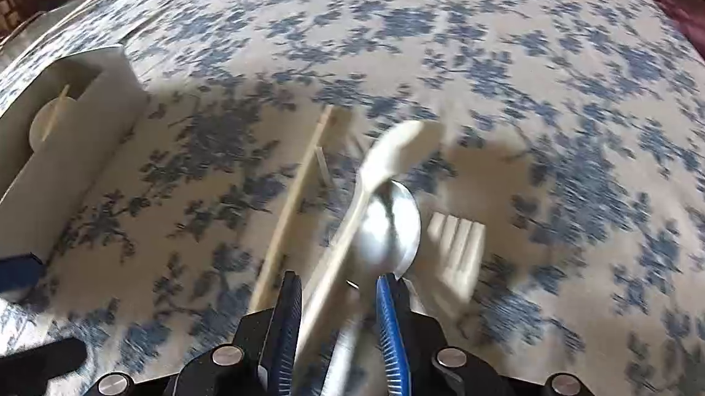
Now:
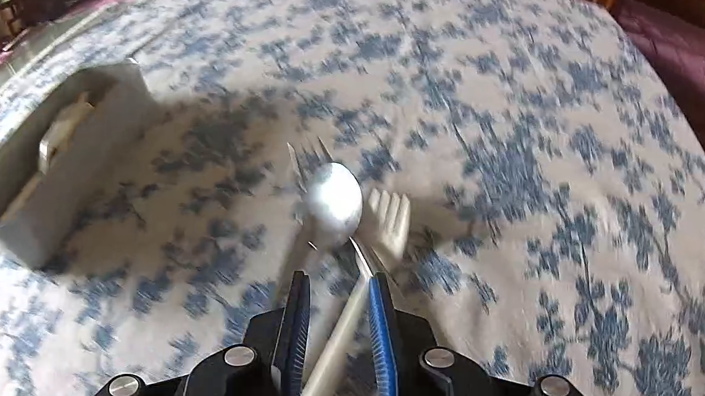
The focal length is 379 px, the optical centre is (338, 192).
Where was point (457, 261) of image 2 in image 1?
[537, 301]
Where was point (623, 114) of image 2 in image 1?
[684, 106]
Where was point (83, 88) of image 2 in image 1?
[65, 80]
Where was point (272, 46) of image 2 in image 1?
[284, 23]
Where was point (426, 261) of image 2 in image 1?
[499, 303]
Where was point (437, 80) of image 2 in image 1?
[483, 61]
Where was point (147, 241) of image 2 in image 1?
[137, 274]
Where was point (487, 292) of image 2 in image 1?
[573, 339]
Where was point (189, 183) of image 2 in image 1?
[187, 196]
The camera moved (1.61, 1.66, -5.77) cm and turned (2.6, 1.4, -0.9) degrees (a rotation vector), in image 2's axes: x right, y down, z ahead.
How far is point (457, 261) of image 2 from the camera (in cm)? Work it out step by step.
Same point in image 1: (537, 301)
Lens distortion: too large to triangulate
Depth ≈ 20.2 cm
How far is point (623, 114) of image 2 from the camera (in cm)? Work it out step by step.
Same point in image 1: (684, 106)
Lens distortion: too large to triangulate
Depth ≈ 28.0 cm
